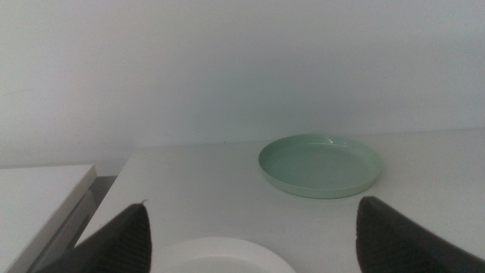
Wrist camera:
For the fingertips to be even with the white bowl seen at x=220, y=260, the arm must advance 189 millimetres.
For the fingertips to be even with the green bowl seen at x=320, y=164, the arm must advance 393 millimetres.
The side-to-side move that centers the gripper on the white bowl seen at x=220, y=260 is 28 millimetres to the left.
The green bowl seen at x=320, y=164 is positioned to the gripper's right.
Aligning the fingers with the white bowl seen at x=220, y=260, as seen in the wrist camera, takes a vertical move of 185 millimetres down.
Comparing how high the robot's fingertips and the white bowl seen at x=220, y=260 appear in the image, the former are higher.
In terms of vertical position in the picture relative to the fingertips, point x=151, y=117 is further up.
